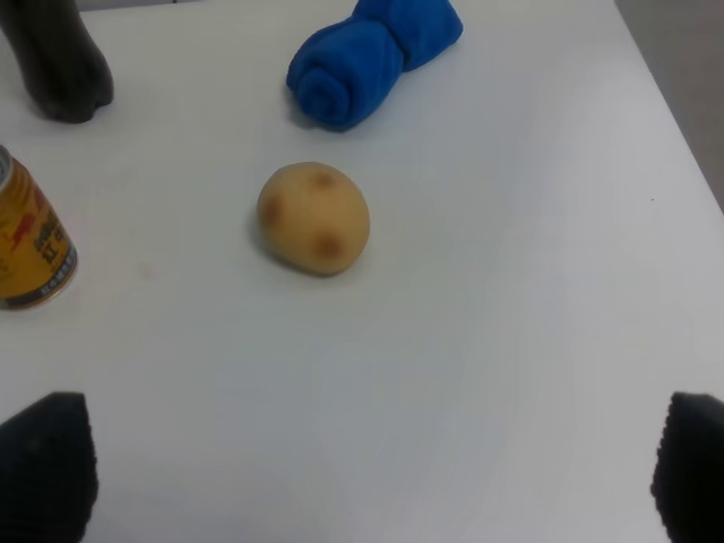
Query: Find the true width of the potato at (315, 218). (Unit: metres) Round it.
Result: 0.07
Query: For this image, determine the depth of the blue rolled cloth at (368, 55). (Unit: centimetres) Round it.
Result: 49
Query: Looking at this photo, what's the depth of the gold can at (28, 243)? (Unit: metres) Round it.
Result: 0.39
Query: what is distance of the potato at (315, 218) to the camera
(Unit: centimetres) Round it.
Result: 41
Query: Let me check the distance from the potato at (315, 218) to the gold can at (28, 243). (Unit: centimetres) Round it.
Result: 16
